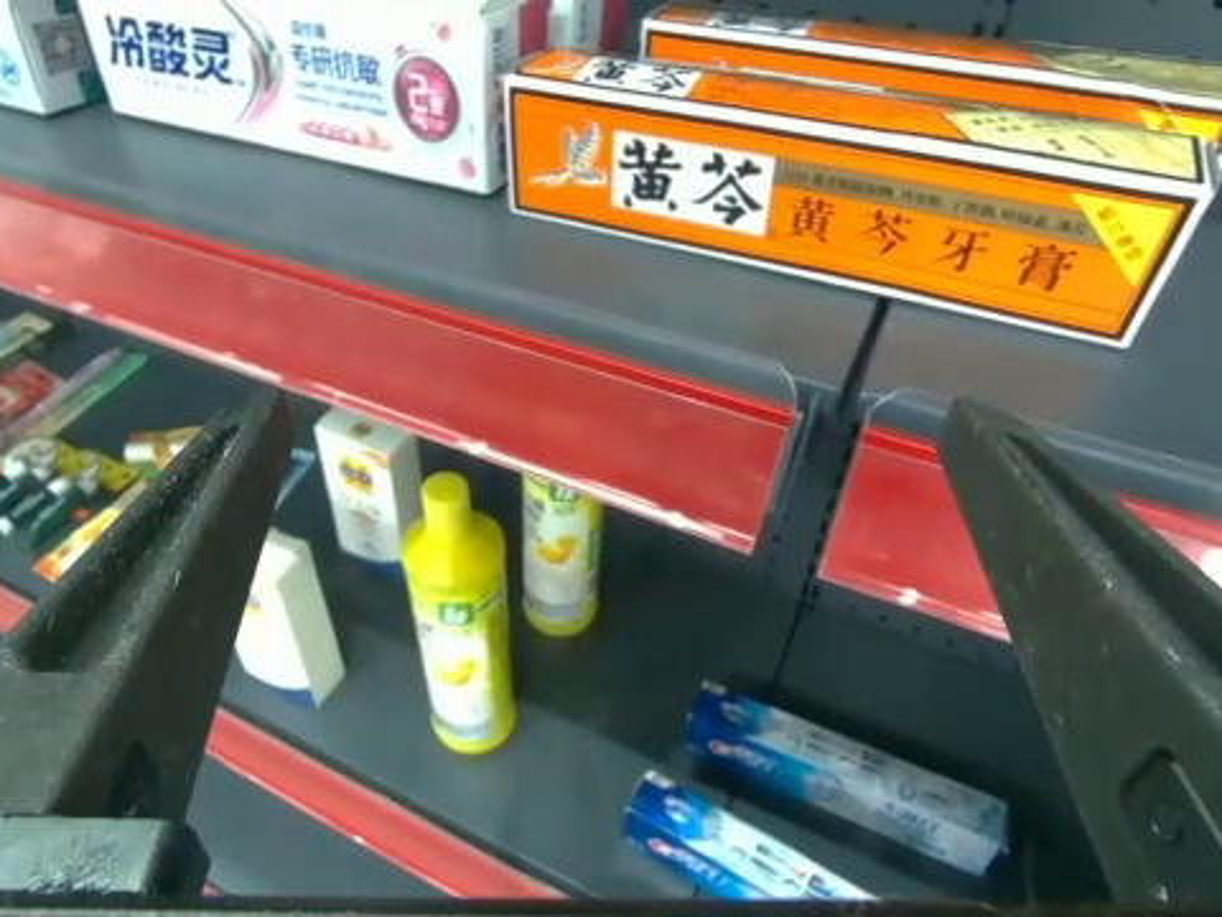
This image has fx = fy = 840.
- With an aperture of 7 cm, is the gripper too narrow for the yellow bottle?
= no
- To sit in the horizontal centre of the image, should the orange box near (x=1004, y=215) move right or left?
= left
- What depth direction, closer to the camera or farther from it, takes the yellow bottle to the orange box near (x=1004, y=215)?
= closer
